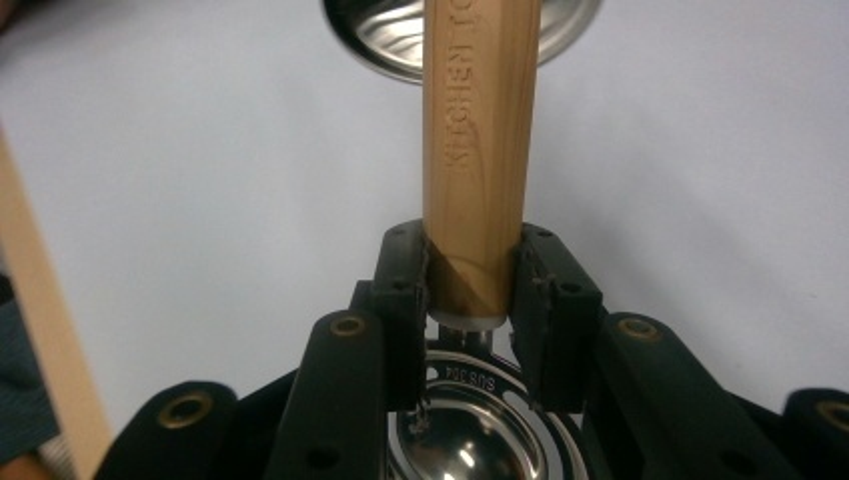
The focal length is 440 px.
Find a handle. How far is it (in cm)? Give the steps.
Location: (479, 131)
Opposite edges: (423, 159), (527, 161)
Size in the image = √((527 − 423)² + (161 − 159)²) = 104 px
True size ≈ 2.2 cm
Depth = focal length × true size / size in the image = 440 × 2.2 / 104 = 9.3 cm
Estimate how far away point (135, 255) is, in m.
0.197
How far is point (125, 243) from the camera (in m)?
0.200
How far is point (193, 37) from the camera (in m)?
0.236
